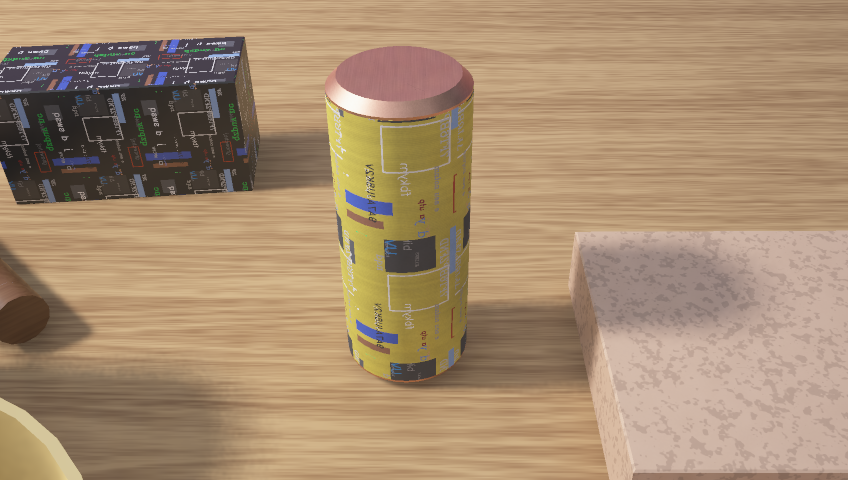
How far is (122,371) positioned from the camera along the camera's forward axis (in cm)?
35.0

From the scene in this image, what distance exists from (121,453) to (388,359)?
112 mm

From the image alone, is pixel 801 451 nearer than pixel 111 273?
Yes

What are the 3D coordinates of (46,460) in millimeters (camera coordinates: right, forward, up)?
(-98, 208, -57)

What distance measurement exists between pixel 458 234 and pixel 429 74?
2.46 inches

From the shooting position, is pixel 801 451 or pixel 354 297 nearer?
pixel 801 451

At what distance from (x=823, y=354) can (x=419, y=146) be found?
0.177 metres

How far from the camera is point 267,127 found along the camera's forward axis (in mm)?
524

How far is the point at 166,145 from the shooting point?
17.34 inches

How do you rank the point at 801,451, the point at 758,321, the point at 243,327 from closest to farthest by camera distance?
1. the point at 801,451
2. the point at 758,321
3. the point at 243,327

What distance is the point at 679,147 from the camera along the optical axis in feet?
1.636

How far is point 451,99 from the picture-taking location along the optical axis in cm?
26.9

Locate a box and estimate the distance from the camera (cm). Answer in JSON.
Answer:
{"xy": [127, 120], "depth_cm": 42.9}

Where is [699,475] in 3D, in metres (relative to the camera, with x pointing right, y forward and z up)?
(0.092, 0.266, -0.079)

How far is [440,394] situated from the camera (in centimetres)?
33.8

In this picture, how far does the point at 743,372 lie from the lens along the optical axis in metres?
0.300

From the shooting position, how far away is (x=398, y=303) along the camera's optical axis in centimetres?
31.1

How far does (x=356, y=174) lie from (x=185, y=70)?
0.198 metres
